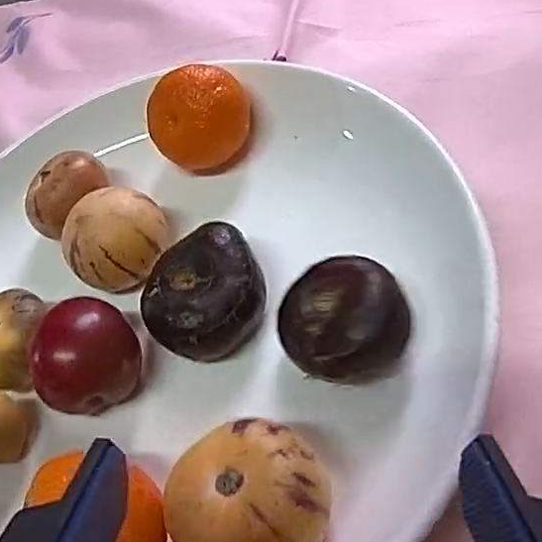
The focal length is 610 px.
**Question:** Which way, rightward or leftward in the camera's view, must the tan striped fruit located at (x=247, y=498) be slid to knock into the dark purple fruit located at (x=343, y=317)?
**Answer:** rightward

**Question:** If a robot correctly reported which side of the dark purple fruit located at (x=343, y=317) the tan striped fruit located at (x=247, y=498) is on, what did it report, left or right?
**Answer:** left

